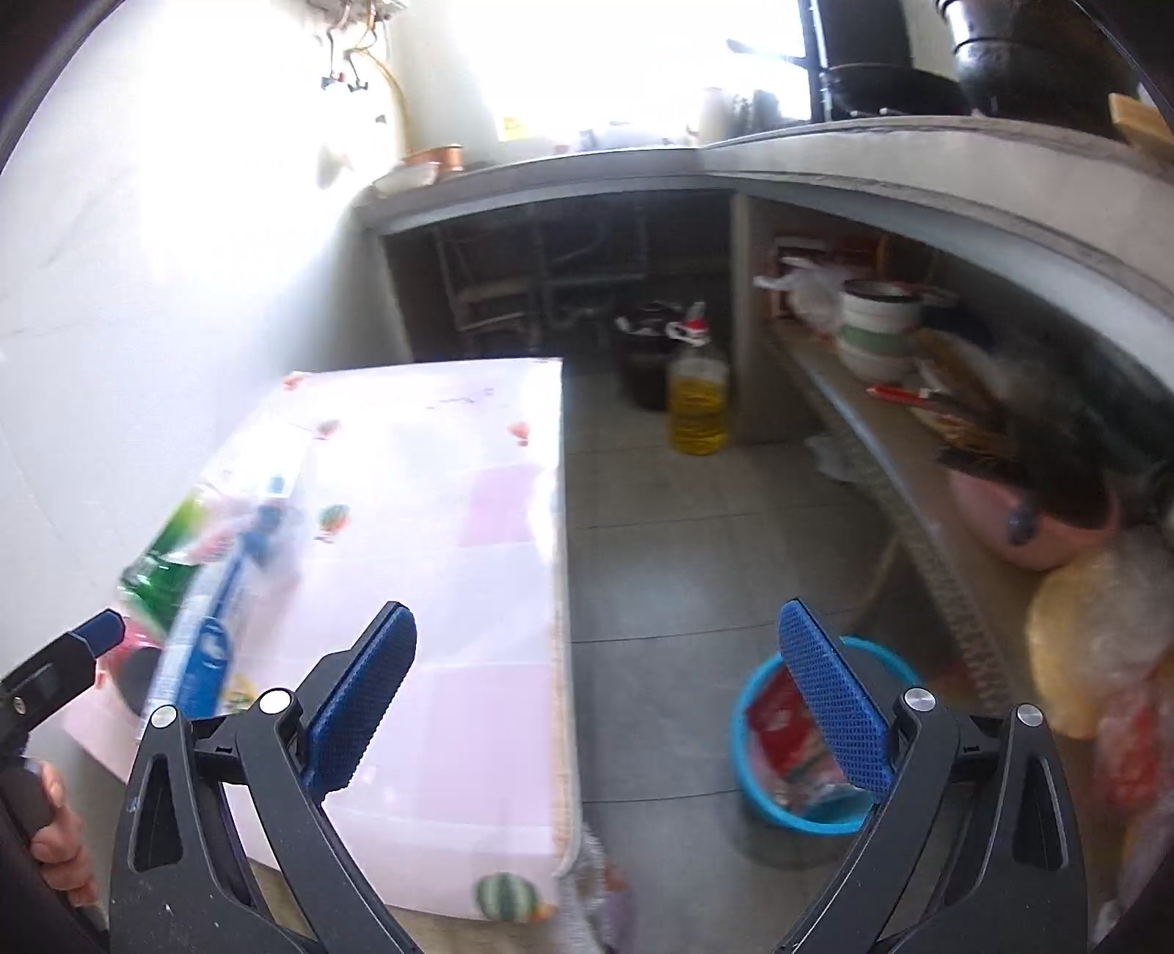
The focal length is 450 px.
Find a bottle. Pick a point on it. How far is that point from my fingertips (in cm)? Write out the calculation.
Where the fingertips would meet: at (603, 608), depth ≈ 12.9 cm
Bottle: at (698, 372), depth ≈ 105.6 cm
Ahead = object depth − fingertip depth = 105.6 − 12.9 = 92.7 cm
Right of the fingertips ≈ 23.9 cm
Down from the fingertips ≈ -30.5 cm
Straight-line distance = √(ahead² + right² + down²) = √(92.7² + 23.9² + (-30.5)²) = 100.5 cm
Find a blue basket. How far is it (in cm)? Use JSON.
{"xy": [841, 816], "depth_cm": 39.3}
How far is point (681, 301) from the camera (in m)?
1.392
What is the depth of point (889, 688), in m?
0.069
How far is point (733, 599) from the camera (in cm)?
80.1
